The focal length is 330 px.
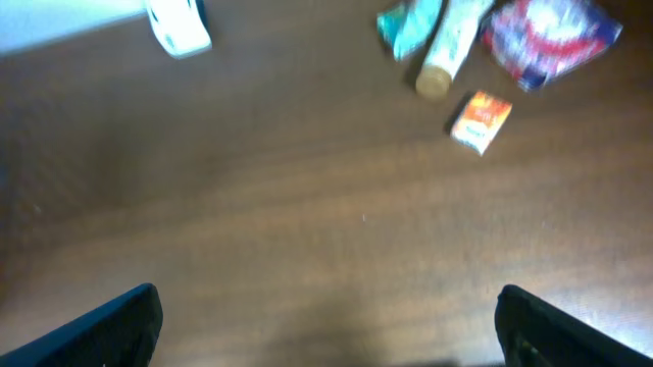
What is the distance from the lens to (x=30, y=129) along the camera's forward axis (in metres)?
0.654

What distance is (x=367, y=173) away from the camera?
50.7cm

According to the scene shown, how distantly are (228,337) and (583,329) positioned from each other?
483 millimetres

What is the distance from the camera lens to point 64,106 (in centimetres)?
65.7

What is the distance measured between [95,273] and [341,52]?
55.5 centimetres

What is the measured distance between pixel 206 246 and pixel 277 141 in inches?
7.93

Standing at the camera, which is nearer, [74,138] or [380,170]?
[380,170]

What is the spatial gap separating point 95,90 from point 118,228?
1.000 feet

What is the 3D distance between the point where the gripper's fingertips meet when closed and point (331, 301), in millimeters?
388

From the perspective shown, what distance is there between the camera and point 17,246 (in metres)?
0.575

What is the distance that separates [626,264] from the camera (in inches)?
16.27

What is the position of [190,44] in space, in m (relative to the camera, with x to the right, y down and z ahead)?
(-0.254, -0.264, 0.628)

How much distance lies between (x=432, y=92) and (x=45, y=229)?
697mm

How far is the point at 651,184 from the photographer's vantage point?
1.430 ft

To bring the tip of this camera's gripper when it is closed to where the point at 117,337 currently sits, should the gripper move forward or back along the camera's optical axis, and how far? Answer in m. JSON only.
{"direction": "back", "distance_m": 0.018}

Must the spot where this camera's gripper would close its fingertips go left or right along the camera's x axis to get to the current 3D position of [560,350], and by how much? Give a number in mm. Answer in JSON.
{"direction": "right", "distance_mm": 50}

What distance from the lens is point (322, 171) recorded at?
1.706 ft

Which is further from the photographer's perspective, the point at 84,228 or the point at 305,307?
the point at 84,228

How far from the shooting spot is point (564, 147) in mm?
469

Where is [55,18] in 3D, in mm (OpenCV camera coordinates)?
(-561, -342, 687)

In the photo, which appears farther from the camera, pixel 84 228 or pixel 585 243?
pixel 84 228

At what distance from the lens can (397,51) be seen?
0.533 meters

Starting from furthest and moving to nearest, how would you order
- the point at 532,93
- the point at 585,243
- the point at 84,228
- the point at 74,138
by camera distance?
the point at 74,138
the point at 84,228
the point at 532,93
the point at 585,243

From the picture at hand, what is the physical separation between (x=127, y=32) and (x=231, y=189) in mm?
449

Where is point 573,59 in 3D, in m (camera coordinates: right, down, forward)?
(0.345, -0.169, 0.452)

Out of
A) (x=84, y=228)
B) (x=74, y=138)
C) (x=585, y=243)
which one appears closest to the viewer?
(x=585, y=243)

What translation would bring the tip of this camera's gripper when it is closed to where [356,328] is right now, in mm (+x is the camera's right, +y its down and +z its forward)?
(45, 162, 349)
